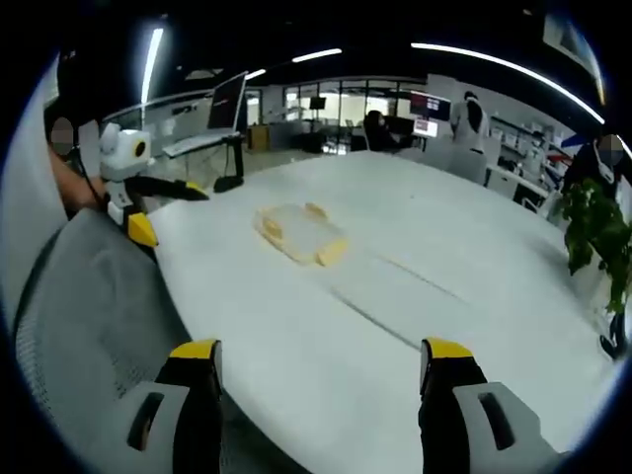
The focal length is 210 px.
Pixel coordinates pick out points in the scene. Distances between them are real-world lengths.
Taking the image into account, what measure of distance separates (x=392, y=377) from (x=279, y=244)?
0.259 meters

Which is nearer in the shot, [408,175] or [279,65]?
[408,175]

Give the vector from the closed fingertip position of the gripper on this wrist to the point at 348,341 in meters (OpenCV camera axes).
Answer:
(0.020, 0.052, 0.078)

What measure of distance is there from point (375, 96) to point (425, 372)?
17.815ft

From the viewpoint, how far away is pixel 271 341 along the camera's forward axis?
20.2 cm

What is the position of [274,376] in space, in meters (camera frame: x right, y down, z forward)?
(-0.044, 0.131, 0.169)

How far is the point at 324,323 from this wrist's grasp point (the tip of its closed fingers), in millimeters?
103

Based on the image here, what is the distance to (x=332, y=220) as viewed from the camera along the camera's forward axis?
41.5cm

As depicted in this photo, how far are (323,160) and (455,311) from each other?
0.823m

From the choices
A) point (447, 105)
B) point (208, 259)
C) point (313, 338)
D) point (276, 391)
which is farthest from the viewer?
point (447, 105)

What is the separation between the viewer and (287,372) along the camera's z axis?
17.3 cm

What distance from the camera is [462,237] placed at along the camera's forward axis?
1.261 ft

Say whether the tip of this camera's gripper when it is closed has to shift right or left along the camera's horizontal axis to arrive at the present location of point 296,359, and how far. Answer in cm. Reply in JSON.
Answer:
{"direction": "left", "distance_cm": 3.4}

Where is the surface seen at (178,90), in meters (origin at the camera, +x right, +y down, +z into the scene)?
(-3.638, -3.917, 3.377)

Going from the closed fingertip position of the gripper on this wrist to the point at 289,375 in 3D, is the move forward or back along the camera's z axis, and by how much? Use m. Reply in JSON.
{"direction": "forward", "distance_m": 0.043}

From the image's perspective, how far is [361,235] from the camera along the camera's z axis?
37.6cm

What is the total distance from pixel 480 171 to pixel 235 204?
1.842 meters

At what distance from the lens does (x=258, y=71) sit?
13.266 feet

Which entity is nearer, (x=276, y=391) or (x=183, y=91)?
(x=276, y=391)

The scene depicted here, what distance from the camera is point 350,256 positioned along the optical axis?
1.065 feet

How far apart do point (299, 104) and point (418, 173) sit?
5.172 metres

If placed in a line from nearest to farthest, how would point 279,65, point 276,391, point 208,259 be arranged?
point 276,391 < point 208,259 < point 279,65

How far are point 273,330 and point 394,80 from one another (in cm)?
551.4

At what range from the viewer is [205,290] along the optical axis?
25.2 cm

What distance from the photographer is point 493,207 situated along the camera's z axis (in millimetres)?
584

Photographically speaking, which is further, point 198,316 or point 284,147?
point 284,147

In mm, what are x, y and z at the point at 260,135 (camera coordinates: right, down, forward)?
(-1352, -2438, 4232)
